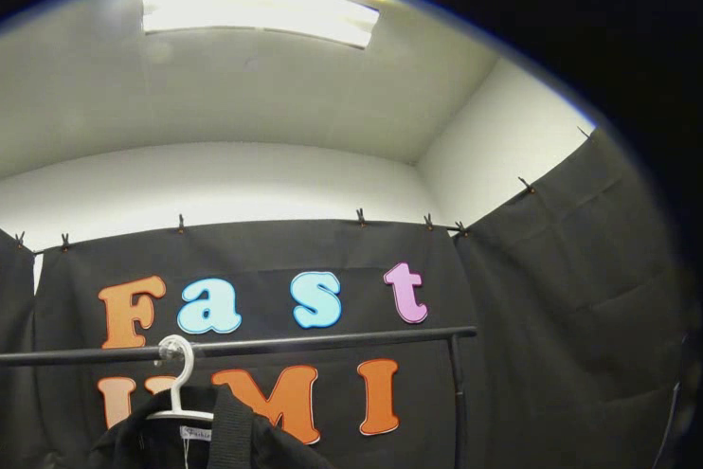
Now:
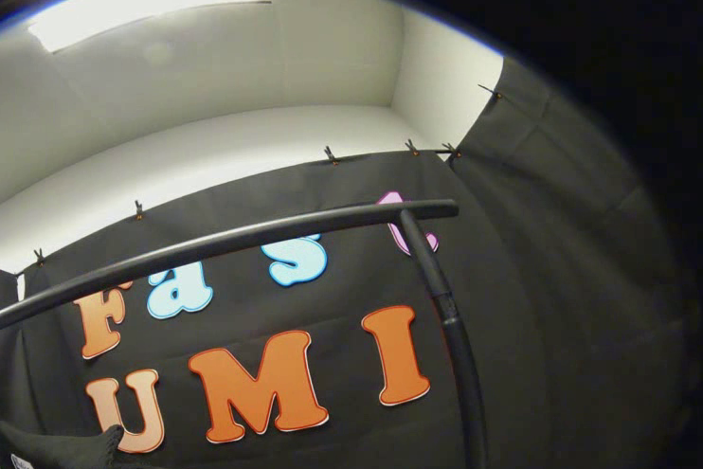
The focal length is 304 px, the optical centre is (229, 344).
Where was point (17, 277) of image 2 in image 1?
[35, 255]
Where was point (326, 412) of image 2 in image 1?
[318, 434]
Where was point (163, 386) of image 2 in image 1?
[184, 393]
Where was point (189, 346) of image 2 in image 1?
[212, 362]
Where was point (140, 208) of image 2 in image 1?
[182, 223]
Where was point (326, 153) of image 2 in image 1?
[357, 214]
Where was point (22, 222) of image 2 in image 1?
[46, 198]
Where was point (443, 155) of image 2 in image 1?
[452, 232]
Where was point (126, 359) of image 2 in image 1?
[147, 363]
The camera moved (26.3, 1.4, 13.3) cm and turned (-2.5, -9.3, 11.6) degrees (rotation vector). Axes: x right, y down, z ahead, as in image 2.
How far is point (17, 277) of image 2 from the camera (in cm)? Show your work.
Match in image 1: (35, 255)
Lens distortion: too large to triangulate
Estimated depth ~ 134.9 cm
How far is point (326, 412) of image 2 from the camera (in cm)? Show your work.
Match in image 1: (318, 434)
Lens distortion: too large to triangulate
Estimated depth ~ 82.2 cm
